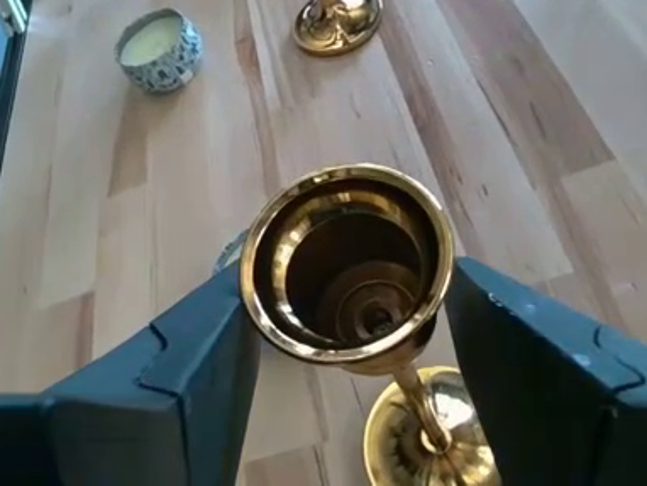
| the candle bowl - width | 6.1 centimeters. |
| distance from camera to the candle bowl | 40.6 centimeters. |
